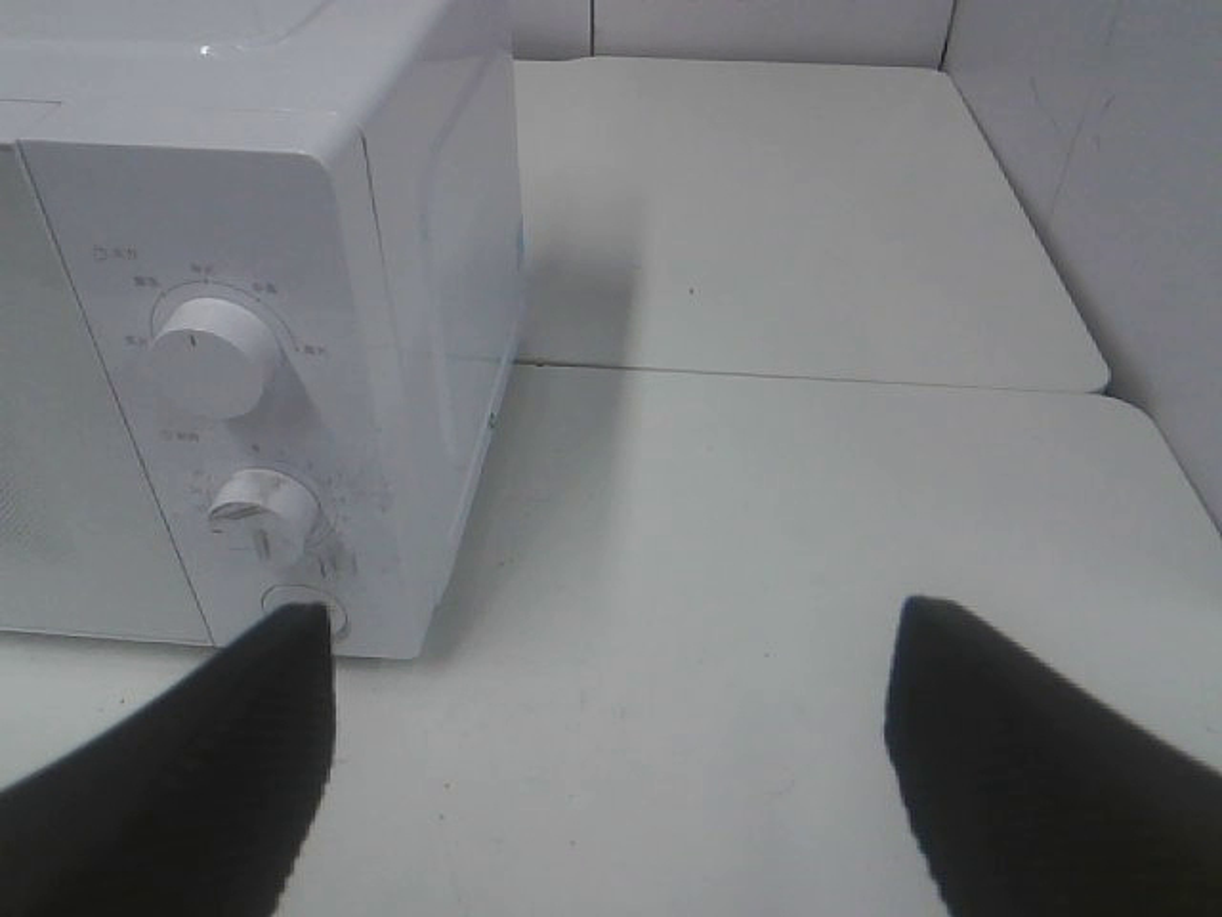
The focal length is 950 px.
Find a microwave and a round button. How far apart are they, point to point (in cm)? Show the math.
Microwave: pixel (260, 201), depth ≈ 28.2 cm
Round button: pixel (214, 358), depth ≈ 29.9 cm
Offset across the image ≈ 4.9 cm
Depth offset = 29.9 - 28.2 = 1.7 cm
Total distance = √(offset across the image² + depth offset²) = √(4.9² + 1.7²) = 5.2 cm
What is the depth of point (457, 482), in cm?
46.6
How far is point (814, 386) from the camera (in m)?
0.608
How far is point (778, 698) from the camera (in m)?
0.427
